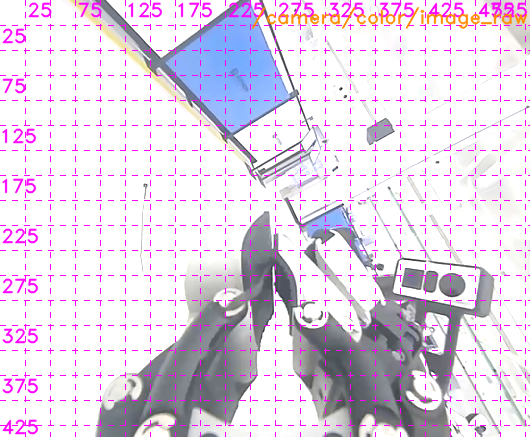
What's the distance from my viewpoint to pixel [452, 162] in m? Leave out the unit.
4.38
